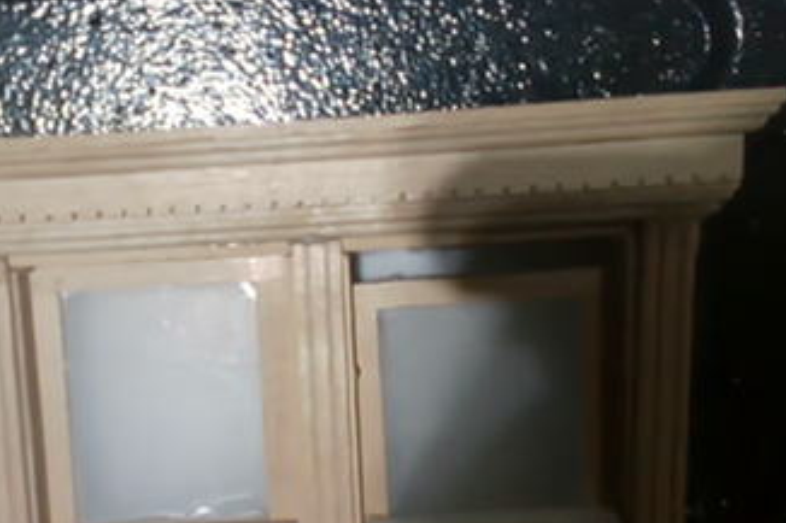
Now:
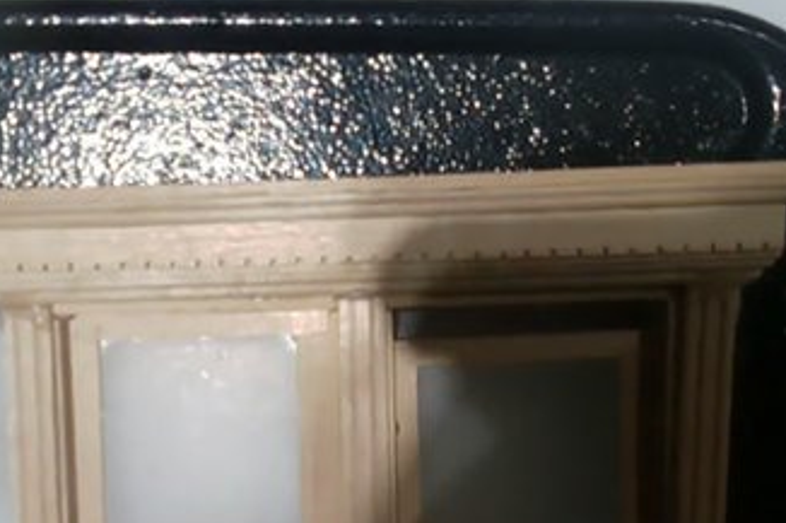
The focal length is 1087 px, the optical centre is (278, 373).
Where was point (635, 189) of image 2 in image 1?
[586, 123]
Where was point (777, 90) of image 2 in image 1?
[740, 16]
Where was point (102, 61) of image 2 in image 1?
[51, 8]
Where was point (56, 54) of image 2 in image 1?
[5, 2]
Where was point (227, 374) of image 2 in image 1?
[189, 322]
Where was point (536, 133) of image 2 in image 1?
[493, 69]
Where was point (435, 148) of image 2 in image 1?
[391, 87]
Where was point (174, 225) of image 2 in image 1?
[123, 173]
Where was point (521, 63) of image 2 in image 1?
out of view
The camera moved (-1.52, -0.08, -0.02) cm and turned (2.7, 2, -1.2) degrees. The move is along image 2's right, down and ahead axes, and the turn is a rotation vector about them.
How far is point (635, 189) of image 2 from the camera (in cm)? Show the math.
In image 1: (586, 123)
Lens distortion: small
With the camera's turn undone = (586, 123) rotated by (-2.7, -2, 1.2) degrees = (547, 184)
Shift in x = 547 - 635 = -88 px
Pixels from centre = 547 - 278 = 269 px
Depth = (focal length * move right - pixels from centre * move ahead) / shift = (1087 * (-1.52) - 269 * (-0.02)) / (-88) = (-1652.24 - (-5.38)) / (-88) = -1646.86 / (-88) = 18.7 cm
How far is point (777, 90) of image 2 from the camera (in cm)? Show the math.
In image 1: (740, 16)
Lens distortion: small
With the camera's turn undone = (740, 16) rotated by (-2.7, -2, 1.2) degrees = (696, 86)
Shift in x = 696 - 777 = -81 px
Pixels from centre = 696 - 278 = 418 px
Depth = (focal length * move right - pixels from centre * move ahead) / shift = (1087 * (-1.52) - 418 * (-0.02)) / (-81) = (-1652.24 - (-8.36)) / (-81) = -1643.88 / (-81) = 20.3 cm
